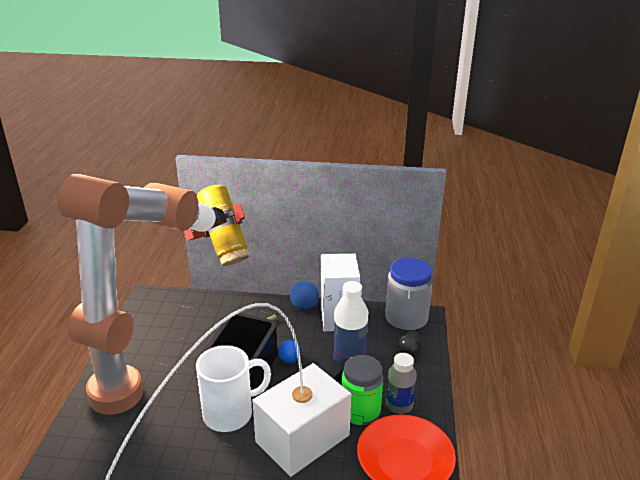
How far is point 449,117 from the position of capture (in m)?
4.392

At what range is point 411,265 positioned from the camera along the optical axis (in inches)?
46.47

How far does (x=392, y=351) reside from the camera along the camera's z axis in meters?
1.154

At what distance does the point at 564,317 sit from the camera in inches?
101.74

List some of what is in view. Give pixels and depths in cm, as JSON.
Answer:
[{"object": "mug", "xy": [231, 394], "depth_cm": 95.8}]

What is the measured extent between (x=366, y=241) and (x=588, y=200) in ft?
7.312

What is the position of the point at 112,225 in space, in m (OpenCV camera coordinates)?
(-0.289, -0.020, 0.897)

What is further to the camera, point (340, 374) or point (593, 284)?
point (593, 284)

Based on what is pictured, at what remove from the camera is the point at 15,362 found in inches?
92.31

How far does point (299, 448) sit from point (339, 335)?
0.218 metres

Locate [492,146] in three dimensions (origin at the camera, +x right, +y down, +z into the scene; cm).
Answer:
(107.4, -58.2, 401.0)

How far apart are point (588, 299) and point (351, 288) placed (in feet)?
4.909

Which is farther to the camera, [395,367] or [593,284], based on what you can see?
[593,284]

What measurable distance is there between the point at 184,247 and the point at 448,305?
4.058 ft

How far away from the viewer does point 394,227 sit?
1598mm

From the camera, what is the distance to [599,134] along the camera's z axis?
365.5 cm

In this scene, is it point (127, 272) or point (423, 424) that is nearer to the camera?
point (423, 424)

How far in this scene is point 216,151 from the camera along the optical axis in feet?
12.865
